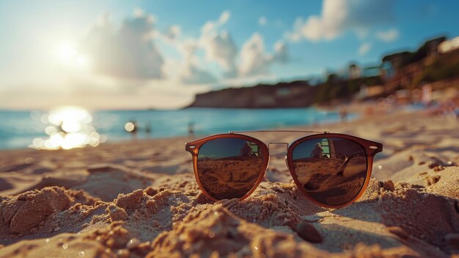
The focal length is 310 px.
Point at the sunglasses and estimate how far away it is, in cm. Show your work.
Location: (304, 161)
Edges: (193, 162), (370, 167)
Size in the image = √((370 − 193)² + (167 − 162)²) = 177 px
Real size ≈ 13.7 cm
Depth = focal length × real size / size in the image = 310 × 13.7 / 177 = 24.0 cm
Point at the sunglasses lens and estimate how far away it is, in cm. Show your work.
Location: (331, 169)
Edges: (292, 155), (364, 181)
Size in the image = √((364 − 292)² + (181 − 155)²) = 77 px
Real size ≈ 5.7 cm
Depth = focal length × real size / size in the image = 310 × 5.7 / 77 = 22.9 cm
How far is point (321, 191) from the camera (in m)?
0.232
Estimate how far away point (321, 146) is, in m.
0.240
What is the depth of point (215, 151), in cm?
24.7
